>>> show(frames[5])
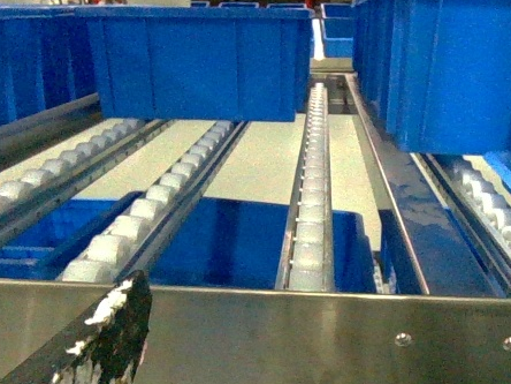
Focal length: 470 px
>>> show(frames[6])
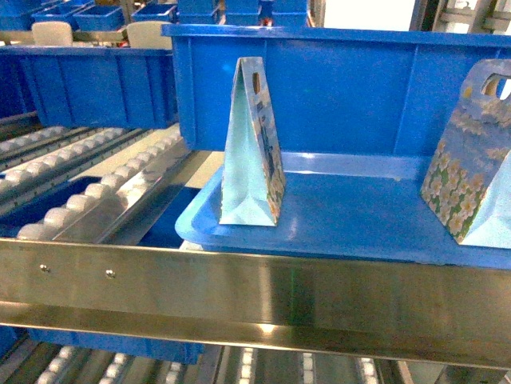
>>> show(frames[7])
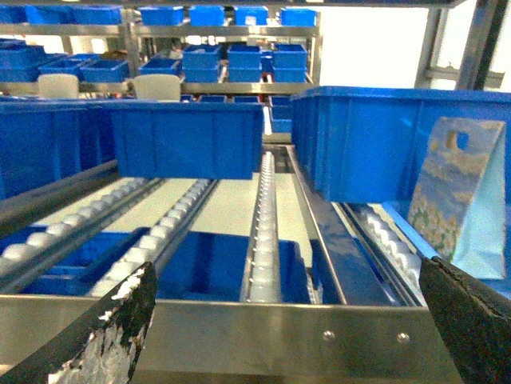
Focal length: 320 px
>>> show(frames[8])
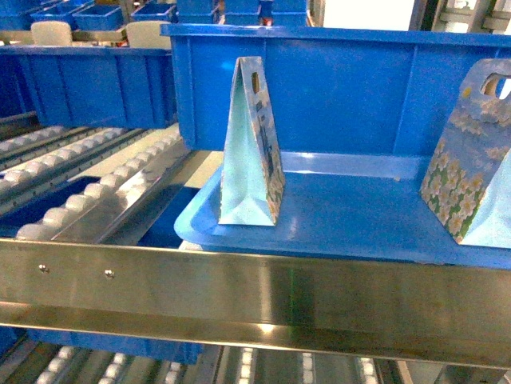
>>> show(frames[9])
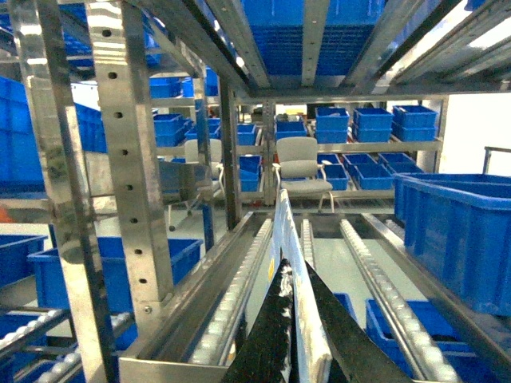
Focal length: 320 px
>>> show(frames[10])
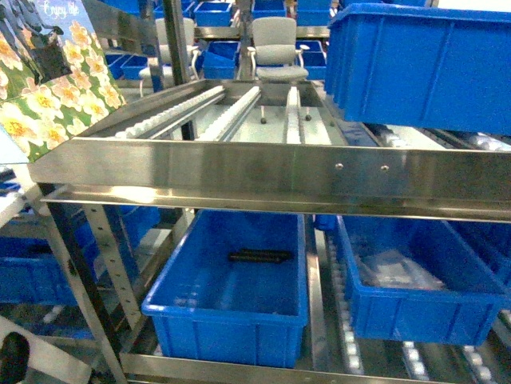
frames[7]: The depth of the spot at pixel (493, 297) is 8 centimetres.
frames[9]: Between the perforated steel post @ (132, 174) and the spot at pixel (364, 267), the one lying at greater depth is the spot at pixel (364, 267).
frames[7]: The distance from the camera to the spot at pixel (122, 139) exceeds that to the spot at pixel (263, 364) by 47 centimetres.
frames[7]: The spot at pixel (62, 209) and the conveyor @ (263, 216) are 38 centimetres apart.
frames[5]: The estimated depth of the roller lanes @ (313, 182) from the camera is 48 centimetres.
